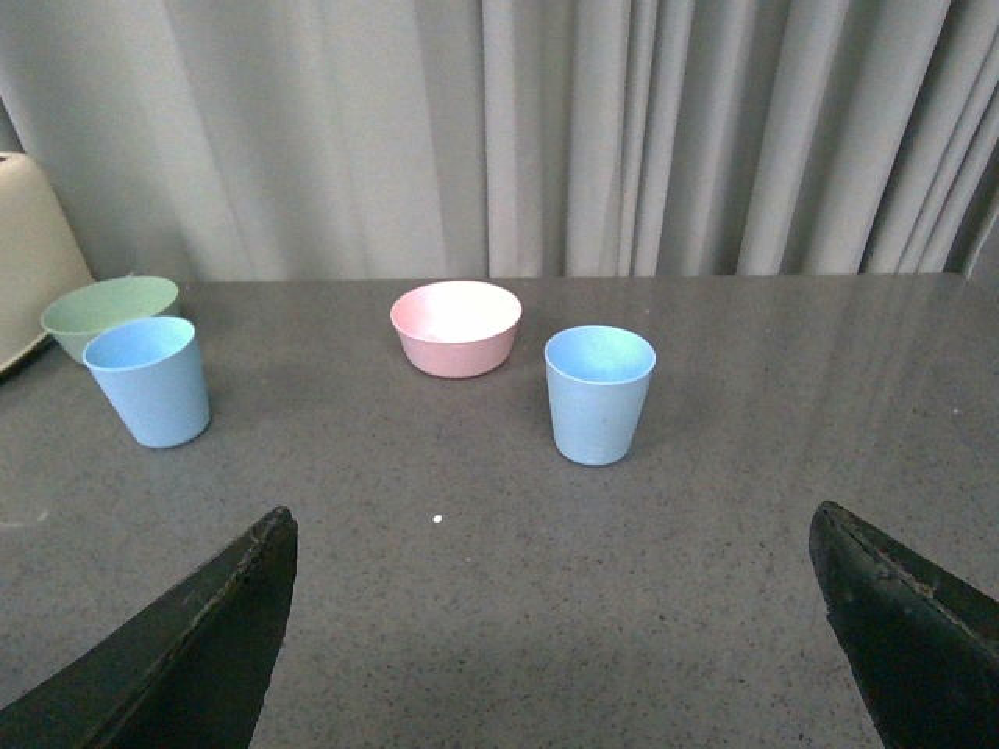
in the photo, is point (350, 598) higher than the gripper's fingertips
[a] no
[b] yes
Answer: a
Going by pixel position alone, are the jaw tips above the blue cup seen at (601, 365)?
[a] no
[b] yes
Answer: a
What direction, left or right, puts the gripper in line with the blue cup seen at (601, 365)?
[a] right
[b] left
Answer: a
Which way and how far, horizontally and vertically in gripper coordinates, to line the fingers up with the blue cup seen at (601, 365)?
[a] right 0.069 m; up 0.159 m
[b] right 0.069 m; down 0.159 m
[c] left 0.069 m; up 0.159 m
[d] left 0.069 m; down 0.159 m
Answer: b
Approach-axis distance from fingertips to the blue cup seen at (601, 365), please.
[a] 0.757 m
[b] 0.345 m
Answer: b
